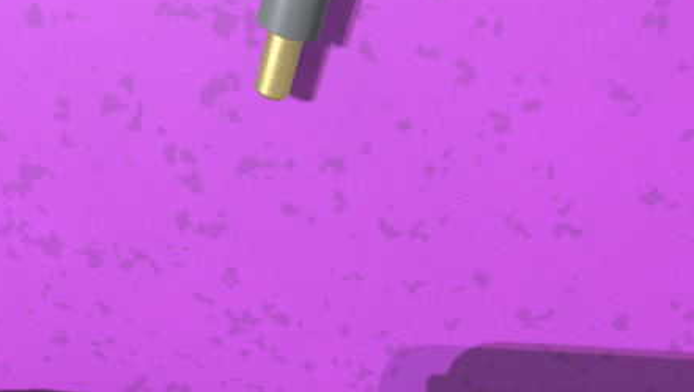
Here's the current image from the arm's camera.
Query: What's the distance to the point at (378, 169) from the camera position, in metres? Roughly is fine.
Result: 0.13
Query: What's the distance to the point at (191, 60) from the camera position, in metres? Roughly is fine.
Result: 0.12
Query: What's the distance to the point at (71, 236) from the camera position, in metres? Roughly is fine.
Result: 0.14
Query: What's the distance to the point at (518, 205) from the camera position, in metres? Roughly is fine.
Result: 0.12
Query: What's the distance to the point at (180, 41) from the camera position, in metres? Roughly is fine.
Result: 0.12
